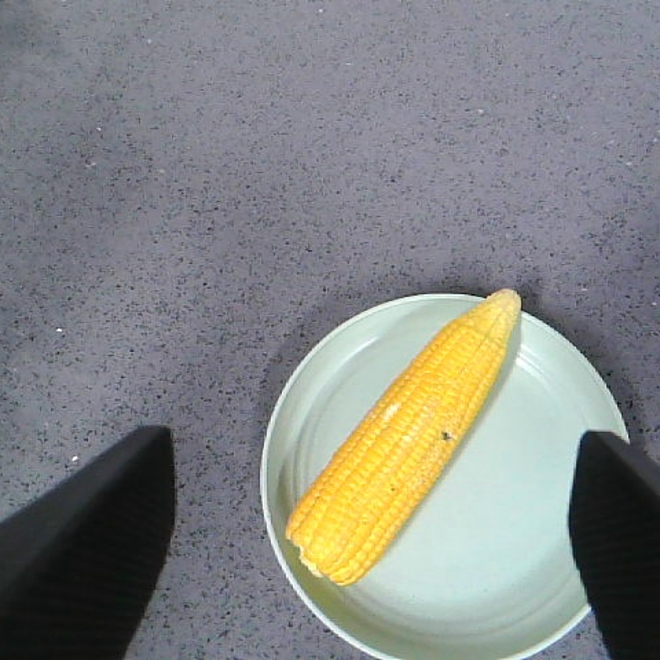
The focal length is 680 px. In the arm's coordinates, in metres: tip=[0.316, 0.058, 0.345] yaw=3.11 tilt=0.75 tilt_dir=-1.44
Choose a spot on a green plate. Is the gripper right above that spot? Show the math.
Green plate: pixel (476, 583)
Spot straight below the gripper: (444, 541)
Error right in the image: about 0.016 m
Error up in the image: about -0.021 m
Image right, in the arm's axes = (cos(yaw), sin(yaw)) = (cos(3.11), sin(3.11)) = (-1.000, 0.032)
Image up, in the arm's axes = (-sin(yaw), cos(yaw)) = (-0.032, -1.000)
Move = error right * image right + error up * image up = 0.016 * (-1.000, 0.032) + (-0.021) * (-0.032, -1.000) = (-0.015, 0.022) m
Target = tip + move = (0.316, 0.058) + (-0.015, 0.022) = (0.301, 0.080) m
Length of the move = sqrt((-0.015)^2 + 0.022^2) = 0.027 m
Lined up (within 0.02 m)? 0.027 >= 0.02, so no
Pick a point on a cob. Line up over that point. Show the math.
Cob: pixel (362, 498)
Spot straight below the gripper: (444, 541)
Error right in the image: about -0.038 m
Error up in the image: about 0.018 m
Image right, in the arm's axes = (cos(yaw), sin(yaw)) = (cos(3.11), sin(3.11)) = (-1.000, 0.032)
Image up, in the arm's axes = (-sin(yaw), cos(yaw)) = (-0.032, -1.000)
Move = error right * image right + error up * image up = -0.038 * (-1.000, 0.032) + 0.018 * (-0.032, -1.000) = (0.037, -0.019) m
Target = tip + move = (0.316, 0.058) + (0.037, -0.019) = (0.353, 0.039) m
Length of the move = sqrt(0.037^2 + (-0.019)^2) = 0.042 m
Already lined up (within 0.02 m)? 0.042 >= 0.02, so no
